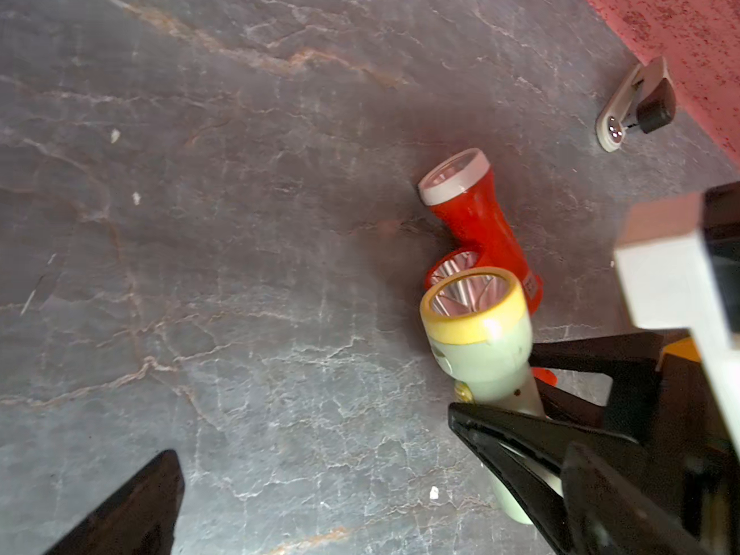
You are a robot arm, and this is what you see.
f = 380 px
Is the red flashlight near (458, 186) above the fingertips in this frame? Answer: Yes.
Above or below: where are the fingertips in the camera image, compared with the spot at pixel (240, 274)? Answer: Below.
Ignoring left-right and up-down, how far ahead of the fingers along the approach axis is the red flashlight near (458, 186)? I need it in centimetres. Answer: 16.1 centimetres.
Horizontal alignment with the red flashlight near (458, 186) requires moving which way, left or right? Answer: Right.
